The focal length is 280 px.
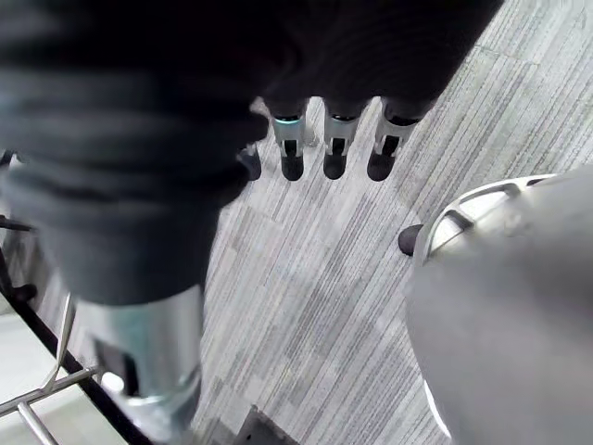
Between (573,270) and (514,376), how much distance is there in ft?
0.194

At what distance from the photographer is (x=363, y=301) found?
604 mm

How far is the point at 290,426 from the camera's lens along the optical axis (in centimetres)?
68.7

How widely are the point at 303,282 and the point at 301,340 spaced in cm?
14.0

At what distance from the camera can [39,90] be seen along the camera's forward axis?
43 mm

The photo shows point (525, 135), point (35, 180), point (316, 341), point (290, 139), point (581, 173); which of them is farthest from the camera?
point (316, 341)

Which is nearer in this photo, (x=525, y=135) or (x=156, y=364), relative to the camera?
(x=156, y=364)

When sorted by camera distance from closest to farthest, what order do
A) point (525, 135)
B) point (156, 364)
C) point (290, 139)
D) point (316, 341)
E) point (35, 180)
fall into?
1. point (35, 180)
2. point (156, 364)
3. point (290, 139)
4. point (525, 135)
5. point (316, 341)

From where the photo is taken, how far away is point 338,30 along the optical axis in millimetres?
62

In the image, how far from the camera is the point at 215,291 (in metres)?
0.755

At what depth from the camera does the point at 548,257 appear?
14.6cm

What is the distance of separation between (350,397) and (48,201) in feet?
2.312

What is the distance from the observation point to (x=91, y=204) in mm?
58

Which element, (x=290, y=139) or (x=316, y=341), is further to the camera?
(x=316, y=341)

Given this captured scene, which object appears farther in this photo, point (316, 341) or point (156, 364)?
point (316, 341)

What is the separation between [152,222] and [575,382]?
6.72 inches

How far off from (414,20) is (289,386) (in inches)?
29.48

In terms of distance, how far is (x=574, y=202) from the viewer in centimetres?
15.6

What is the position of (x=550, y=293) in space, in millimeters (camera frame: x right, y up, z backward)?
(128, -30, -136)

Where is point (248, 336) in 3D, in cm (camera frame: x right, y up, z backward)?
(-10.3, -26.7, -72.0)

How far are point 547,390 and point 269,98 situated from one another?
16.8 cm

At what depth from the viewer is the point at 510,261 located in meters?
0.167

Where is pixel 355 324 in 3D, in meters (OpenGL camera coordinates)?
(0.144, -0.201, -0.613)
